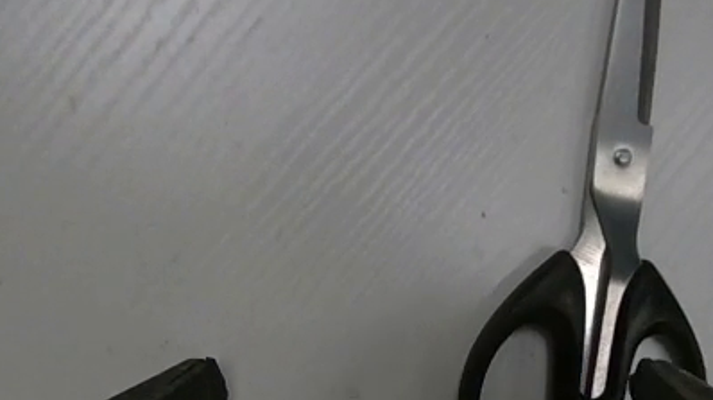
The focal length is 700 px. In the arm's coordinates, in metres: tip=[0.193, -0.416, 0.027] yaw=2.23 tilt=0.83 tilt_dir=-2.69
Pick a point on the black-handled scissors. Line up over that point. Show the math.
Black-handled scissors: at (599, 300)
Going straight down, the gripper lands at: (415, 360)
Offset right in the picture ~ 0.044 m
Offset up in the picture ~ 0.013 m
Picture right, in the arm's axes = (cos(yaw), sin(yaw)) = (cos(2.23), sin(2.23)) = (-0.612, 0.790)
Picture up, in the arm's axes = (-sin(yaw), cos(yaw)) = (-0.790, -0.612)
Move = offset right * picture right + offset up * picture up = 0.044 * (-0.612, 0.790) + 0.013 * (-0.790, -0.612) = (-0.037, 0.027) m
Goal = tip + move = (0.193, -0.416) + (-0.037, 0.027) = (0.156, -0.389) m
Distance to move = sqrt((-0.037)**2 + 0.027**2) = 0.046 m
Lined up before the move (within 0.02 m)? 0.046 >= 0.02, so no
